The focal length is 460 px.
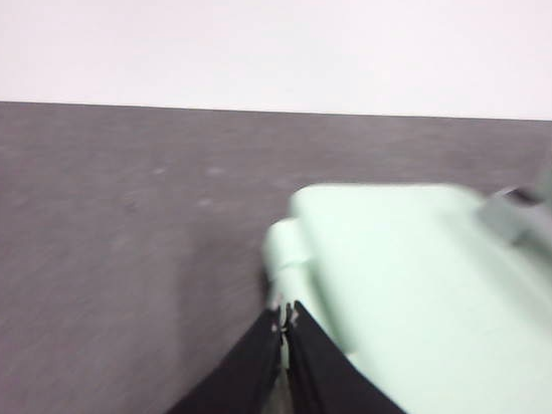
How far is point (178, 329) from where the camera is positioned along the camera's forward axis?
1.124 ft

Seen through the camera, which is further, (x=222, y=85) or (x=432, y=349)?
(x=222, y=85)

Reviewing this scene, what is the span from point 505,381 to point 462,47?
25.53 inches

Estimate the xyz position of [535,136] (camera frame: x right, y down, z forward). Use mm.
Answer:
(430, -118, 753)

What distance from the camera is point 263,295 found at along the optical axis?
0.38 metres

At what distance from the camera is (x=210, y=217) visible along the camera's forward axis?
0.47 m

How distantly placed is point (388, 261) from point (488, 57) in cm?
61.2

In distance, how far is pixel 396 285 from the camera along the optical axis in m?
0.27

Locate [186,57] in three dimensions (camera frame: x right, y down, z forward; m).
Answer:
(-0.129, -0.216, 0.664)

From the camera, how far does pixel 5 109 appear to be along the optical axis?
2.054 feet

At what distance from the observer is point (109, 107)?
67.1 centimetres

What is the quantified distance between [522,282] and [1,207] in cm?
44.8

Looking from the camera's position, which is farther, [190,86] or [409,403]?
[190,86]

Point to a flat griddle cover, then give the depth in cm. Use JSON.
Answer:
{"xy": [428, 298], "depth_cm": 26.7}

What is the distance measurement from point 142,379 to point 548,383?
23.8cm

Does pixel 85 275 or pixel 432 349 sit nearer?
pixel 432 349

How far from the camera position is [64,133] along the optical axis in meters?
0.59

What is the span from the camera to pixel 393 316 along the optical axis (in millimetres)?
253
